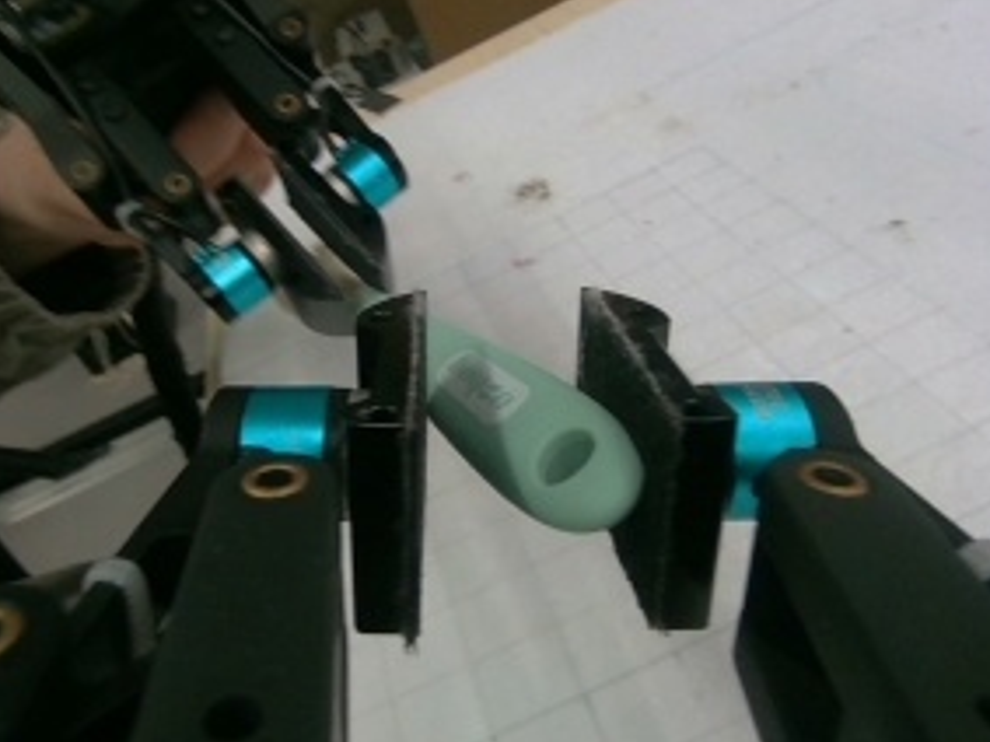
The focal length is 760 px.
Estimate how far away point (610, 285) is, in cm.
29.3
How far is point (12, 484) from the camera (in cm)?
152.6
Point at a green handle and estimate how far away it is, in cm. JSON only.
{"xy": [543, 442], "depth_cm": 8.4}
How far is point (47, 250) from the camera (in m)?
0.297
